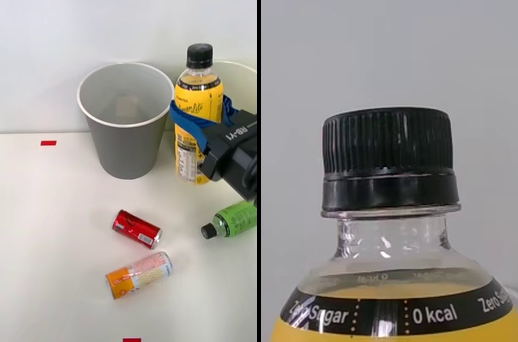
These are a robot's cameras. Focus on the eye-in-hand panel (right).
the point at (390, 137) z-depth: 10.1cm
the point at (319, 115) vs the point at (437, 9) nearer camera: The point at (437, 9)
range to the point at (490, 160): 38.2cm
